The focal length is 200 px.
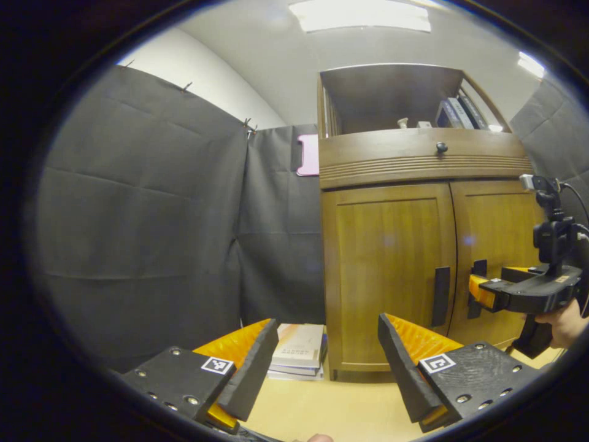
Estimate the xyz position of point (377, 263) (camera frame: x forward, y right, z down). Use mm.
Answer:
(308, 141, 85)

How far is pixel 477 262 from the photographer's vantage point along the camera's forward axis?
229mm

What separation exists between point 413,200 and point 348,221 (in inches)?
4.96

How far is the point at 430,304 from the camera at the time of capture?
26.7cm

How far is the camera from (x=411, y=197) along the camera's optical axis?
29.3 cm

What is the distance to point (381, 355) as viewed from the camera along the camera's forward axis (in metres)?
0.285

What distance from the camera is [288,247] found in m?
0.908

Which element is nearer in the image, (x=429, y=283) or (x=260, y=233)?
(x=429, y=283)

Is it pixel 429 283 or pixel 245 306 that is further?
pixel 245 306

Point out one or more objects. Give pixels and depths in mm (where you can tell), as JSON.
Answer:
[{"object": "table", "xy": [326, 411]}, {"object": "shoe cabinet", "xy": [418, 270], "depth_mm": 282}]

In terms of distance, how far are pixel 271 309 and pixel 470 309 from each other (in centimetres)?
89.9

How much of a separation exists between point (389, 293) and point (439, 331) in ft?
0.538

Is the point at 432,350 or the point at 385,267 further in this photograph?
the point at 385,267

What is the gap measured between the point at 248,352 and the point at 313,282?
817 mm

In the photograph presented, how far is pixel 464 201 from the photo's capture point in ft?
0.833

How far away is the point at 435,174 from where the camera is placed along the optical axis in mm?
278

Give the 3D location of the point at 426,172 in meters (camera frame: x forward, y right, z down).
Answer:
(0.284, 0.236, -0.104)

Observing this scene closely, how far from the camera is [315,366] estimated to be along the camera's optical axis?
364mm
